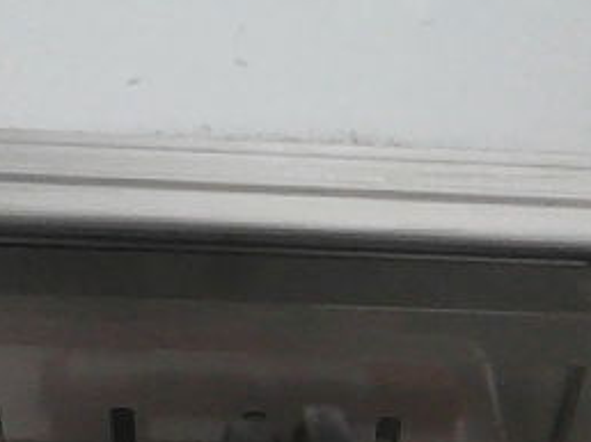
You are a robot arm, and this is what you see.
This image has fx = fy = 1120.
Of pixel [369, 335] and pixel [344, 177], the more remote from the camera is pixel [369, 335].
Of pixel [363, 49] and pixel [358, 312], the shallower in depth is pixel [363, 49].
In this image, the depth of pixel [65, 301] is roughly 298 mm.
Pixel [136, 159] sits 227 mm from the camera.
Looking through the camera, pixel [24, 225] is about 227 mm away.
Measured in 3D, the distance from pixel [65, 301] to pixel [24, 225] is 74 mm.
